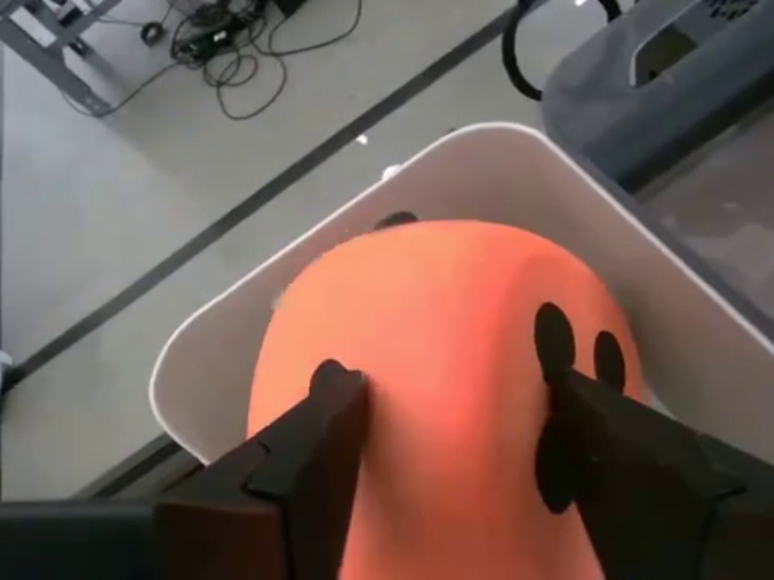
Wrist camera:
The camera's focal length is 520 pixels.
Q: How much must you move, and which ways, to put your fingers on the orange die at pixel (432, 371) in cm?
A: It needs 0.5 cm left, 0.9 cm up and 1.1 cm back.
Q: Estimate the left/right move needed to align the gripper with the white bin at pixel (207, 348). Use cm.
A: 6.9 cm left to line up with the white bin at pixel (207, 348).
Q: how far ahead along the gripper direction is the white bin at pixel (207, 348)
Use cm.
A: The white bin at pixel (207, 348) is 4.4 cm ahead.
